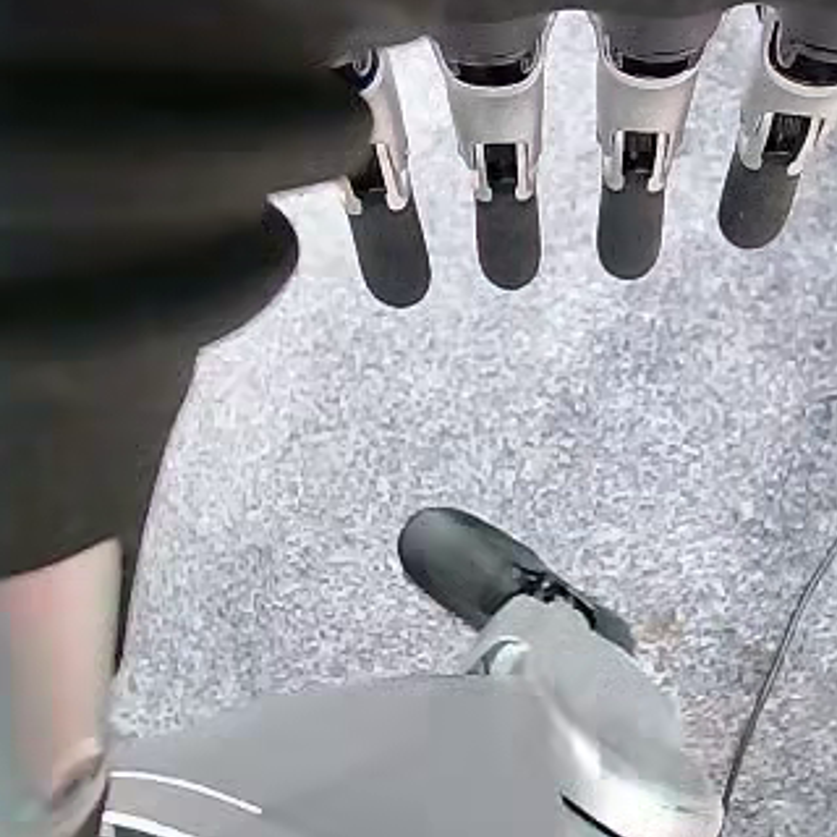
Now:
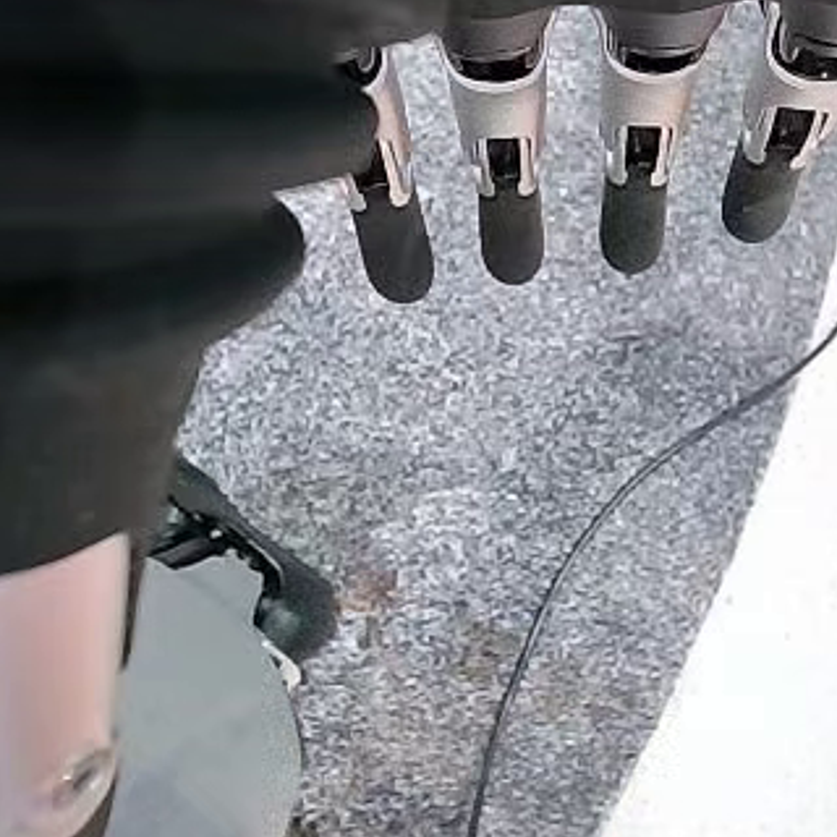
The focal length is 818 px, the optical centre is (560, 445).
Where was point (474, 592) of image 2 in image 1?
[739, 621]
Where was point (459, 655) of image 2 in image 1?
[735, 673]
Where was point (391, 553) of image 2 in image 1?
[667, 595]
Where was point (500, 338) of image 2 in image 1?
[723, 415]
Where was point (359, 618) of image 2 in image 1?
[652, 648]
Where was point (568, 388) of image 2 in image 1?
[786, 446]
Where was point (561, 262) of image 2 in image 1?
[762, 347]
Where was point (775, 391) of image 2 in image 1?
out of view
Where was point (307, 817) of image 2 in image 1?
hidden
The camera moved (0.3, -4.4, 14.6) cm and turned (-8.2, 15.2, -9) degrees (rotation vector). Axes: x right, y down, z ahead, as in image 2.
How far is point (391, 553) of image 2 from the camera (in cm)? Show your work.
In image 1: (667, 595)
Lens distortion: small
With the camera's turn undone = (667, 595) rotated by (8.2, -15.2, 9) degrees = (434, 474)
Parallax in y = 474 - 553 = -79 px
Pixels from centre = 474 - 445 = 29 px
Depth = (focal length × move down - pixels from centre × move ahead) / parallax = (818 × (-4.4) - 29 × 14.6) / (-79) = (-3599.2 - 423.4) / (-79) = -4022.6 / (-79) = 50.9 cm
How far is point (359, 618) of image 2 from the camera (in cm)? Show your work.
In image 1: (652, 648)
Lens distortion: small
With the camera's turn undone = (652, 648) rotated by (8.2, -15.2, 9) degrees = (411, 523)
Parallax in y = 523 - 618 = -95 px
Pixels from centre = 523 - 445 = 78 px
Depth = (focal length × move down - pixels from centre × move ahead) / parallax = (818 × (-4.4) - 78 × 14.6) / (-95) = (-3599.2 - 1138.8) / (-95) = -4738 / (-95) = 49.9 cm
